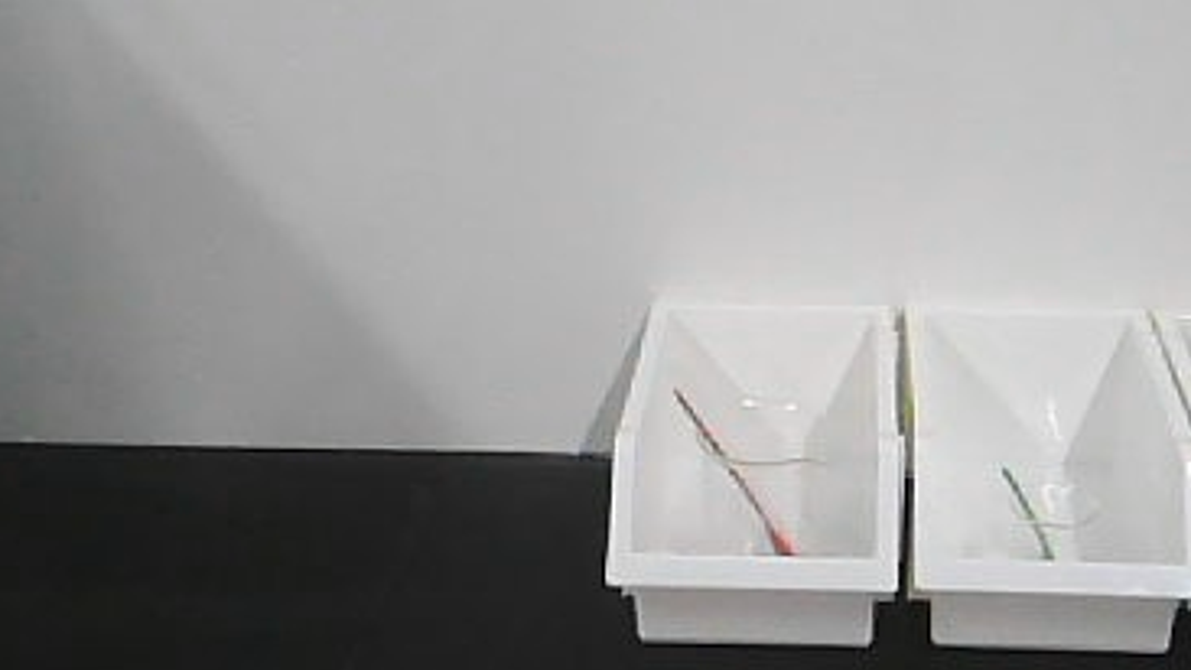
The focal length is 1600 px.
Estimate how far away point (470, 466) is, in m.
1.061
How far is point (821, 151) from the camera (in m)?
0.987
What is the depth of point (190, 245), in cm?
102.8
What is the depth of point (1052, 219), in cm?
99.4
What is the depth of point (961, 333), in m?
1.020
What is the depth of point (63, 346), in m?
1.064
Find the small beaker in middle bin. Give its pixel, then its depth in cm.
(1039, 531), 96.7 cm
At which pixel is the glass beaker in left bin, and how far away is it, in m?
(759, 447), 1.043 m
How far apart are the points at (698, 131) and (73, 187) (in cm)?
40.1
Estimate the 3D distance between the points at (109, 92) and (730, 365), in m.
0.423
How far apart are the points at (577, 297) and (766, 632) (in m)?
0.277
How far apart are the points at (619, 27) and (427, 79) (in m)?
0.122
